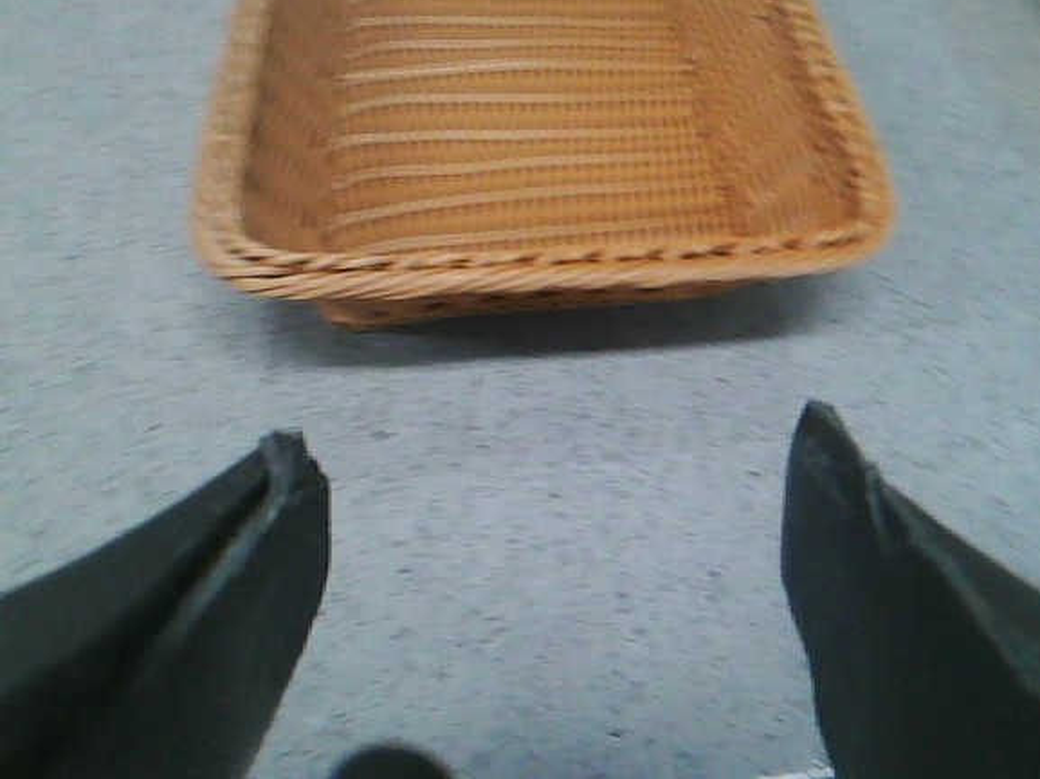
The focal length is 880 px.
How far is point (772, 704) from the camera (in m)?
0.271
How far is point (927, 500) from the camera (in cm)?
31.6
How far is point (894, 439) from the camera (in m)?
0.331
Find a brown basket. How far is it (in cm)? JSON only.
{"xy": [478, 112], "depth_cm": 40.4}
